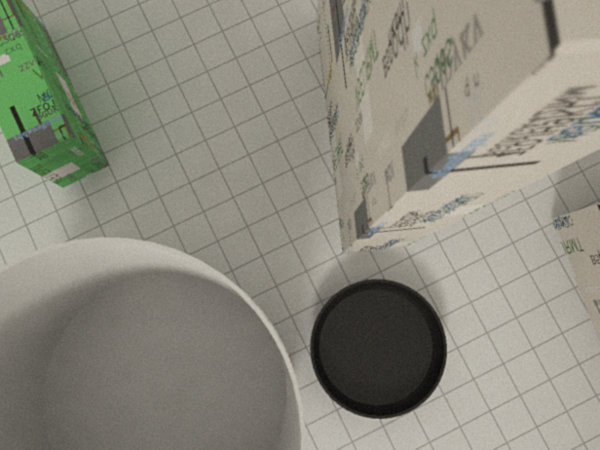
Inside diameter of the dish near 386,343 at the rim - 2 inches
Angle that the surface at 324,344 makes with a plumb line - 89 deg
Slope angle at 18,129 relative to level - 0 deg
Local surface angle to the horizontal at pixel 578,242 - 90 deg
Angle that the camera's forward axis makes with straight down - 8 deg
